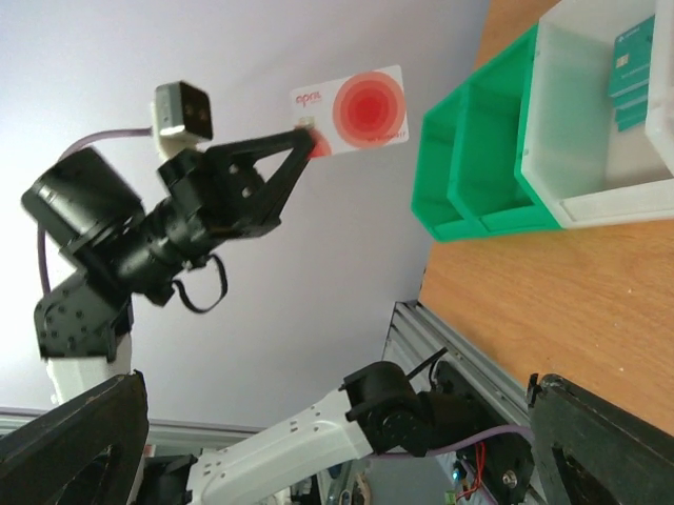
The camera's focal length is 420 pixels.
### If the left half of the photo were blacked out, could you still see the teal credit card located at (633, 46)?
yes

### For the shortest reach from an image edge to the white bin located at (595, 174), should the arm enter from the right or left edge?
right

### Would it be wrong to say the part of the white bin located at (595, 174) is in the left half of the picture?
yes

